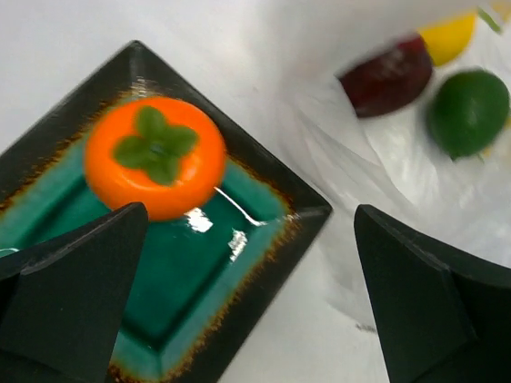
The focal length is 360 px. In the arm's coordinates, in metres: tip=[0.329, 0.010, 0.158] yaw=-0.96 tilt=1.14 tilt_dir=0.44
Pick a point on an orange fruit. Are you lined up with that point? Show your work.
Orange fruit: at (155, 170)
Spot straight below the gripper: (197, 228)
Offset right in the picture ≈ -0.036 m
Offset up in the picture ≈ 0.030 m
Picture right, in the arm's axes = (cos(yaw), sin(yaw)) = (cos(-0.96), sin(-0.96)) = (0.574, -0.819)
Picture up, in the arm's axes = (-sin(yaw), cos(yaw)) = (0.819, 0.574)
Move = offset right * picture right + offset up * picture up = -0.036 * (0.574, -0.819) + 0.030 * (0.819, 0.574) = (0.004, 0.047) m
New position = tip + move = (0.329, 0.010) + (0.004, 0.047) = (0.333, 0.057) m
Length of the move = sqrt(0.004^2 + 0.047^2) = 0.047 m
Lined up (within 0.02 m)? 0.047 >= 0.02, so no
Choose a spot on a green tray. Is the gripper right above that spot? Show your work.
Green tray: at (205, 284)
Spot straight below the gripper: (197, 228)
Offset right in the picture ≈ 0.007 m
Offset up in the picture ≈ -0.042 m
Picture right, in the arm's axes = (cos(yaw), sin(yaw)) = (cos(-0.96), sin(-0.96)) = (0.574, -0.819)
Picture up, in the arm's axes = (-sin(yaw), cos(yaw)) = (0.819, 0.574)
Move = offset right * picture right + offset up * picture up = 0.007 * (0.574, -0.819) + (-0.042) * (0.819, 0.574) = (-0.030, -0.030) m
New position = tip + move = (0.329, 0.010) + (-0.030, -0.030) = (0.299, -0.020) m
Length of the move = sqrt((-0.030)^2 + (-0.030)^2) = 0.042 m
Lined up (within 0.02 m)? 0.042 >= 0.02, so no
